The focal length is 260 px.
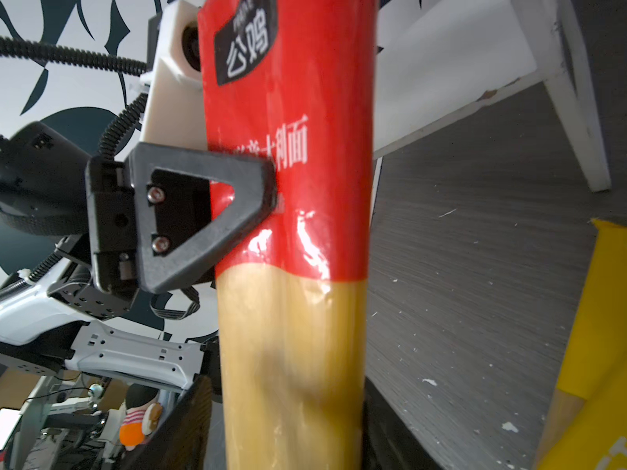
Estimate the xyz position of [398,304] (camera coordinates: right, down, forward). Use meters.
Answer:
(0.119, 0.094, 0.397)

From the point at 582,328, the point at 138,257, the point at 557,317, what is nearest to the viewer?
the point at 138,257

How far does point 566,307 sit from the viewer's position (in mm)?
275

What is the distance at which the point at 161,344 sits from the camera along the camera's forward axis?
0.415m

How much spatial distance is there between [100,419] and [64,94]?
118.1 cm

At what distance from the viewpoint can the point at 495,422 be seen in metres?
0.271

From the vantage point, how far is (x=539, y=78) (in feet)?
0.716

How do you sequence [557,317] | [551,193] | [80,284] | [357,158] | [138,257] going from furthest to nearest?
[551,193]
[557,317]
[80,284]
[138,257]
[357,158]

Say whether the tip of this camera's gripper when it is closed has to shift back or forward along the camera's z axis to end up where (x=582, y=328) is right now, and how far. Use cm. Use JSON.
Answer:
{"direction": "forward", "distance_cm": 15.4}

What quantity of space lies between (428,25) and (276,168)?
15.42 inches

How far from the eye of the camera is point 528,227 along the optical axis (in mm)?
326

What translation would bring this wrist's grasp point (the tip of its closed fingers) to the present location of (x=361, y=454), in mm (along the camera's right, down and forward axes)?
(25, 4, -21)

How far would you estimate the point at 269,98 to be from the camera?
68 millimetres

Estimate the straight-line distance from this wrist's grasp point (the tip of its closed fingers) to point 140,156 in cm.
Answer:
9.8

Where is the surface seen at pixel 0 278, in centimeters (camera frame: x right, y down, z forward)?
(-70.6, 9.2, 50.9)

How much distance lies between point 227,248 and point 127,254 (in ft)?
0.204

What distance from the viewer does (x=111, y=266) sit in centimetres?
10.6

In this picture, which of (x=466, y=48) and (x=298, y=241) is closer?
(x=298, y=241)

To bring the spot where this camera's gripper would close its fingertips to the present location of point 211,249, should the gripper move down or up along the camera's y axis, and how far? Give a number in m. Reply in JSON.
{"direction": "up", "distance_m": 0.047}

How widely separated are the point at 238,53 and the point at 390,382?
38.2cm

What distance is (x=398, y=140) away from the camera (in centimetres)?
29.6

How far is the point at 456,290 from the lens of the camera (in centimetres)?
35.0

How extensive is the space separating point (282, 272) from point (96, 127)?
0.720 m

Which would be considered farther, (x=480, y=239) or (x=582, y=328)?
(x=480, y=239)

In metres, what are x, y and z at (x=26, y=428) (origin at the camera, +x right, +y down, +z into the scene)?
(-0.703, 0.445, 0.555)

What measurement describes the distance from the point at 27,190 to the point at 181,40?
5.07 inches

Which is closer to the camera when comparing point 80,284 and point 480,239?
point 80,284
